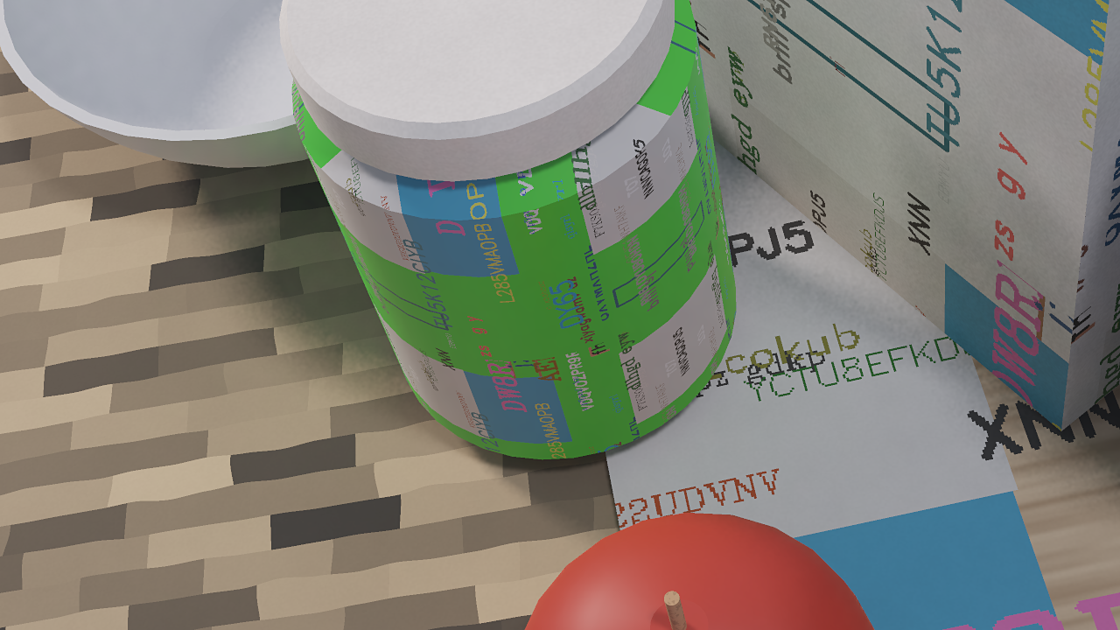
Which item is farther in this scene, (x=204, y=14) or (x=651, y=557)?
(x=204, y=14)

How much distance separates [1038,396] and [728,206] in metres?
0.088

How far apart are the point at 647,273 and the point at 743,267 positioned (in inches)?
2.82

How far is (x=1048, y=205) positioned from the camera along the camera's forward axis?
31.5cm

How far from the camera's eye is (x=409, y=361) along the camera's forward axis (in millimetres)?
369

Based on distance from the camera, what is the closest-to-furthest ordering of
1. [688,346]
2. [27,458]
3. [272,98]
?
1. [688,346]
2. [27,458]
3. [272,98]

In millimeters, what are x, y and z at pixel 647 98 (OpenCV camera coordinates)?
(15, -38, 314)

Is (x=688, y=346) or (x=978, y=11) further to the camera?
(x=688, y=346)

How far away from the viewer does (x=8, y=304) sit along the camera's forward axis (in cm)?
43.8

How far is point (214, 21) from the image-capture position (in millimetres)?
478

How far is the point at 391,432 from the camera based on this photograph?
15.61 inches

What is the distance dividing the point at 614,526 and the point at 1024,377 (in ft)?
0.295

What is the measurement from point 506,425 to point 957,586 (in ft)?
0.316

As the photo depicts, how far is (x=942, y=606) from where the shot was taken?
1.141 ft

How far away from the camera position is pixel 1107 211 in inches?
12.27

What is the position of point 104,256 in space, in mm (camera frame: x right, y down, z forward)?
(-113, -14, 442)

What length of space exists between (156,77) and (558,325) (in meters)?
0.178

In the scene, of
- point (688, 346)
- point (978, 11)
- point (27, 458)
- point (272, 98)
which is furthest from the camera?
point (272, 98)

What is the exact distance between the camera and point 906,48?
12.75 inches

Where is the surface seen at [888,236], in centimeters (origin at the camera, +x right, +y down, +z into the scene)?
(7.0, -1.7, 37.8)

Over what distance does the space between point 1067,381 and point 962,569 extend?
43 millimetres

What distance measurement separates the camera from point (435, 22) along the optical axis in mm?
311
